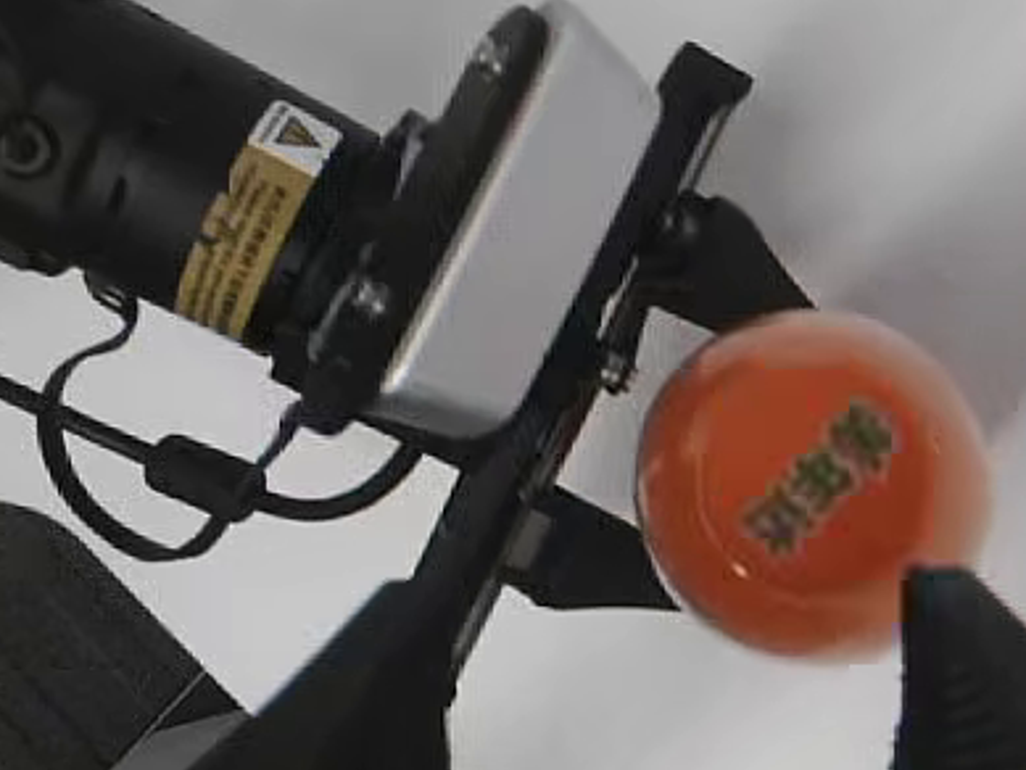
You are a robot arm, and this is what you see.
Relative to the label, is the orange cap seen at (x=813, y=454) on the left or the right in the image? Right
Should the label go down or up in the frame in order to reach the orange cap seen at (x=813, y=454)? Down
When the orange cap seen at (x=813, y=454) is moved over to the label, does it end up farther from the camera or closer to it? Farther
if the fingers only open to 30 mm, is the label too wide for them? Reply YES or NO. NO
